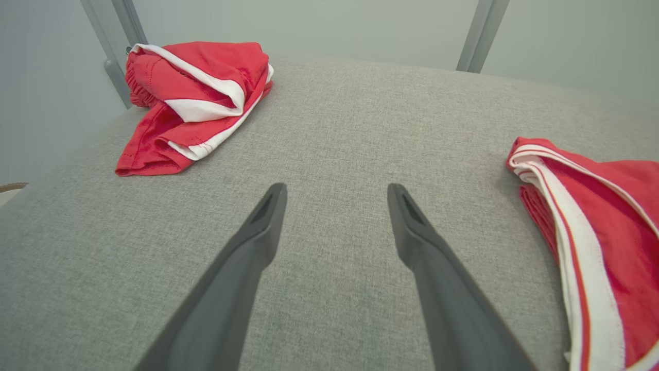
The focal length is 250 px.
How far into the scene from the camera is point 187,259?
15.9 cm

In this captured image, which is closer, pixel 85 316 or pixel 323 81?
pixel 85 316

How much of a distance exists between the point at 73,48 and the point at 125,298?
0.823 metres

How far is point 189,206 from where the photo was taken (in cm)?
18.6

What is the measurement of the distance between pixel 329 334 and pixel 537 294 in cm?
12.6

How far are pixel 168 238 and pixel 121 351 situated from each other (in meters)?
0.066

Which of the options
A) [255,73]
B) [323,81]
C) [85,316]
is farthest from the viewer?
[323,81]

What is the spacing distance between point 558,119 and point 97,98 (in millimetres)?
1028

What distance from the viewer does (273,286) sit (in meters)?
0.150

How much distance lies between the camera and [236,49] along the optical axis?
0.283 metres

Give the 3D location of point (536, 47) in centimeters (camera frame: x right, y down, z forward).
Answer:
(53.0, -32.8, 63.1)

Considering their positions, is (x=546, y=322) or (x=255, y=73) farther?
(x=255, y=73)

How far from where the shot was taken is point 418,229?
8.0 cm

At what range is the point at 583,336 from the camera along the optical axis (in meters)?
0.123

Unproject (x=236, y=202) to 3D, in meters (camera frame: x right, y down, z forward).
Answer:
(-0.071, 0.021, 0.189)

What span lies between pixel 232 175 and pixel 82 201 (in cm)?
12.0

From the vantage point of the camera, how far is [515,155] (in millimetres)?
188

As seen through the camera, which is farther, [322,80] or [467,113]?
[322,80]

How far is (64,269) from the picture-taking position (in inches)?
6.03

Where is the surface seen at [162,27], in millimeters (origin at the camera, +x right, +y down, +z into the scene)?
(-528, -460, 765)

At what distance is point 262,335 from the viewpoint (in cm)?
13.4

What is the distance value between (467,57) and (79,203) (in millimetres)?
822

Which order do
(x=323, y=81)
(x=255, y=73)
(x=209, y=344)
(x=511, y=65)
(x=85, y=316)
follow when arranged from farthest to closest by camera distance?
(x=511, y=65), (x=323, y=81), (x=255, y=73), (x=85, y=316), (x=209, y=344)
